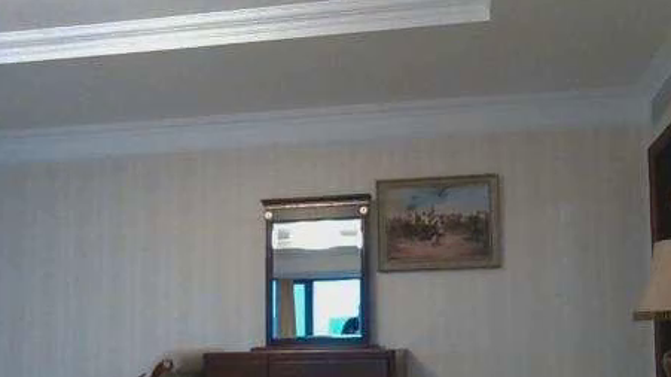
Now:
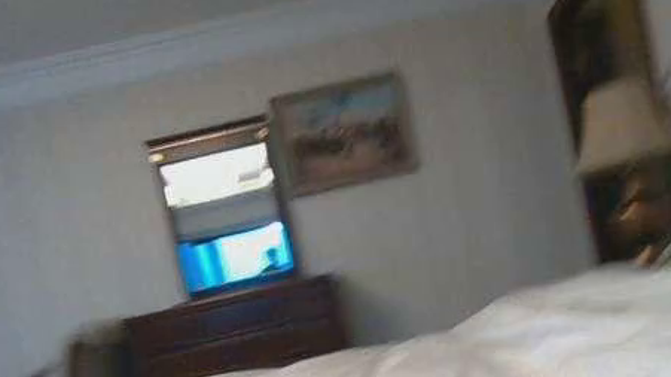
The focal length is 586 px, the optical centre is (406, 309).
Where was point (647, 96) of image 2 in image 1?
out of view
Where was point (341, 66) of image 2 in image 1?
[447, 162]
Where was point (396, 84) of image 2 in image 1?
[493, 186]
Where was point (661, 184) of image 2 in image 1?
out of view
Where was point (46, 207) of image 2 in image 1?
[170, 240]
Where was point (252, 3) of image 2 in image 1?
[378, 98]
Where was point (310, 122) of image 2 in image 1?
[408, 207]
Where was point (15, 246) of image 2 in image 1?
[137, 268]
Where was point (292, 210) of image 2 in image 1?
[375, 284]
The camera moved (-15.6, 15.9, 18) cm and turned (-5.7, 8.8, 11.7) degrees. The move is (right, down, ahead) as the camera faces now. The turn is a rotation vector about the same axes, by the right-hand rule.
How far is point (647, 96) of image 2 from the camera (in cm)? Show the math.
Same point in image 1: out of view, so can't triangulate
Depth by eye ≈ 221.5 cm
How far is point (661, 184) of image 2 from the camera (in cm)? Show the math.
Same point in image 1: out of view, so can't triangulate
Depth by eye ≈ 248.4 cm
